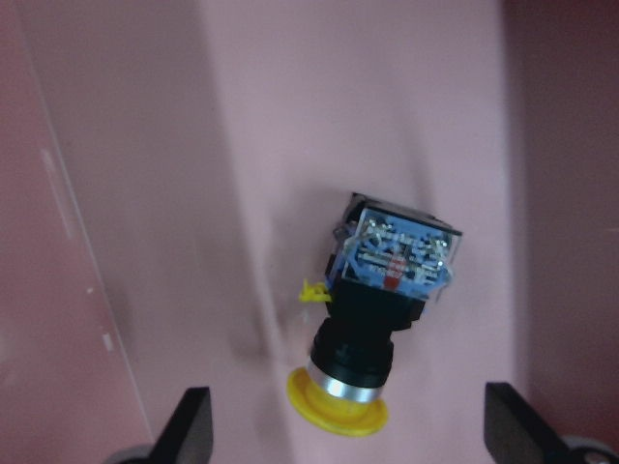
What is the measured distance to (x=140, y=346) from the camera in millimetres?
177

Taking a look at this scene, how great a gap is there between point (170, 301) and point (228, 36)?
9.8 centimetres

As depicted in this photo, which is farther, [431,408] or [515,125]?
[431,408]

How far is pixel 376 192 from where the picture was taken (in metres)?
0.16

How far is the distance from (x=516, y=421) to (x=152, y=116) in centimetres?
14.6

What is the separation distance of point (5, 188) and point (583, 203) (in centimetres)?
21.1

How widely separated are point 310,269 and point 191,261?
0.148 ft

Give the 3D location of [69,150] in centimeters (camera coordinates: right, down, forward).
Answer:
(-8.3, -2.9, 15.4)

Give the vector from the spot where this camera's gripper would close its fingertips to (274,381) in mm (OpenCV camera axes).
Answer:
(-27, 3, 24)

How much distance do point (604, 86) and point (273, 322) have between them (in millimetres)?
148

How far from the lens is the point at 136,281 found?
0.17 meters

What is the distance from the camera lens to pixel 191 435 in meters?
0.12

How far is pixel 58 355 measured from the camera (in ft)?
0.51

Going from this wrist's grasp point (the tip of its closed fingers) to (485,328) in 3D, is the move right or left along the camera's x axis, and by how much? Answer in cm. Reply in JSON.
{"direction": "right", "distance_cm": 5.9}

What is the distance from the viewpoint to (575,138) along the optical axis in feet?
0.53

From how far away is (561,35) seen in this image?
0.15 meters

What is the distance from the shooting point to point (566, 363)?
190 millimetres

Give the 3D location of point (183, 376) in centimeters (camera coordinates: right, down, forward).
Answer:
(-5.2, 5.8, 18.2)

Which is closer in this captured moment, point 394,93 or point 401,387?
point 394,93

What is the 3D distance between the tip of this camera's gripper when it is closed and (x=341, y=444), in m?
0.05

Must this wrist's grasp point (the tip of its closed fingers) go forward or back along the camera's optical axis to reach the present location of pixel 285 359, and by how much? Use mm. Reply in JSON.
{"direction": "forward", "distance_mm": 22}

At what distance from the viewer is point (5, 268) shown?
6.10 inches

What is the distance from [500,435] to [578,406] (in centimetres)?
8.9

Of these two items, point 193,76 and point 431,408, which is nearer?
point 193,76

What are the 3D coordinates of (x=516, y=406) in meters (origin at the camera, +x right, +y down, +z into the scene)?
(0.058, 0.049, 0.127)
